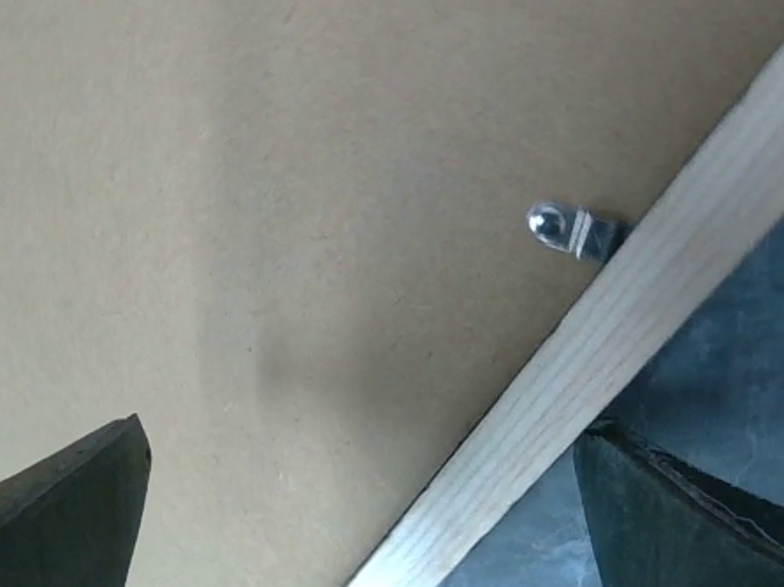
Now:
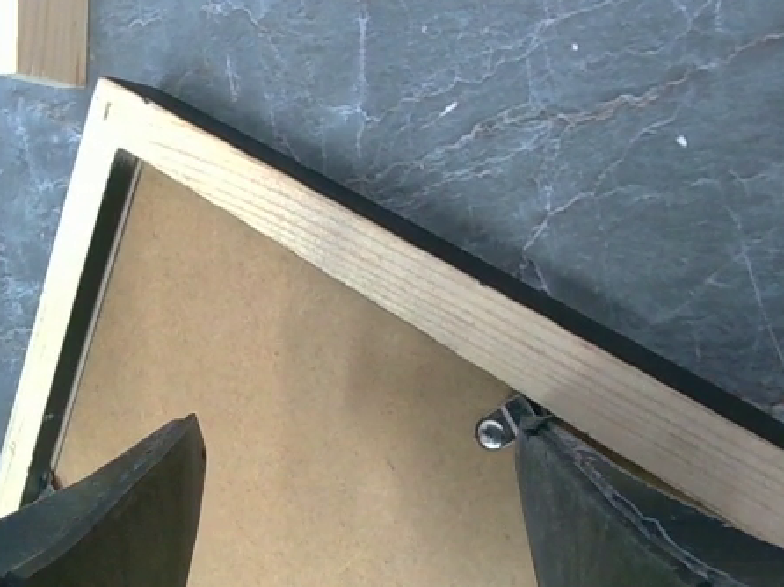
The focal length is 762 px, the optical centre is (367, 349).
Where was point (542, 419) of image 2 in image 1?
on the gripper
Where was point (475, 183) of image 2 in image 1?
out of view
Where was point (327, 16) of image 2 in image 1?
out of view
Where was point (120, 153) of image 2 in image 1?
out of view
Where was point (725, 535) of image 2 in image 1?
on the gripper
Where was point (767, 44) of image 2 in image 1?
out of view
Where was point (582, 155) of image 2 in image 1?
out of view
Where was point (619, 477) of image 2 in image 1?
on the gripper
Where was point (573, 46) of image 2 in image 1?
out of view
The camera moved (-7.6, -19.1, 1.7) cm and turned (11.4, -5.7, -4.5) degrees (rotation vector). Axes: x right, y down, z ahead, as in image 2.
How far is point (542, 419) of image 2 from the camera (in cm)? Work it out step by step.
Same point in image 1: it moves with the camera, so can't triangulate
Depth ≈ 14.4 cm
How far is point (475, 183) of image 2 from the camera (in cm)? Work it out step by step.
Same point in image 1: out of view, so can't triangulate
Depth ≈ 16.7 cm
